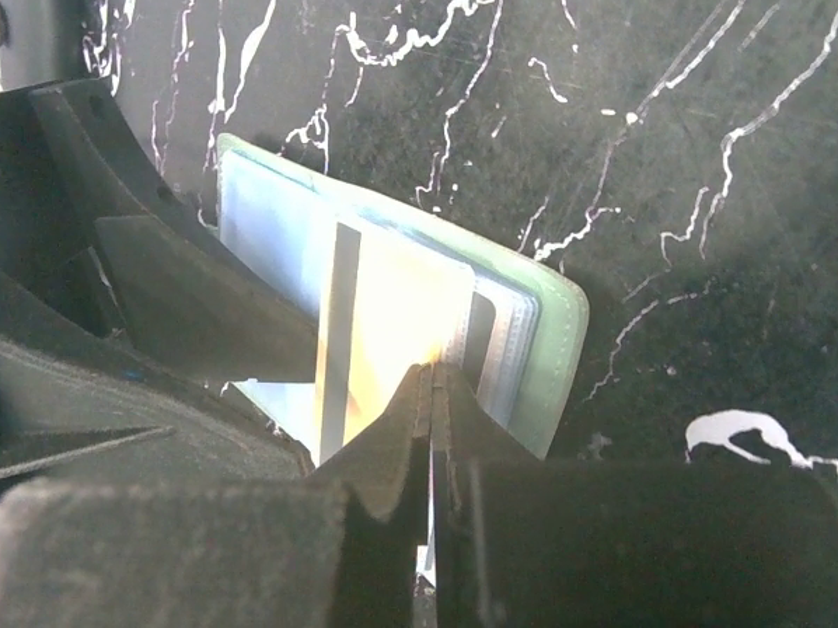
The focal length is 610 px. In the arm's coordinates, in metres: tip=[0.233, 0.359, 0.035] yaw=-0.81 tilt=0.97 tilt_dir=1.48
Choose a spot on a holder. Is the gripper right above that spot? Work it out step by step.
Holder: pixel (555, 362)
Where the gripper would land: (471, 349)
Offset right in the picture ≈ 0.029 m
Offset up in the picture ≈ 0.004 m
Picture right, in the arm's axes = (cos(yaw), sin(yaw)) = (cos(-0.81), sin(-0.81)) = (0.689, -0.724)
Picture up, in the arm's axes = (-sin(yaw), cos(yaw)) = (0.724, 0.689)
Move = offset right * picture right + offset up * picture up = 0.029 * (0.689, -0.724) + 0.004 * (0.724, 0.689) = (0.023, -0.018) m
New position = tip + move = (0.233, 0.359) + (0.023, -0.018) = (0.256, 0.341) m
Length of the move = sqrt(0.023^2 + (-0.018)^2) = 0.029 m
Lined up (within 0.02 m)? 0.029 >= 0.02, so no
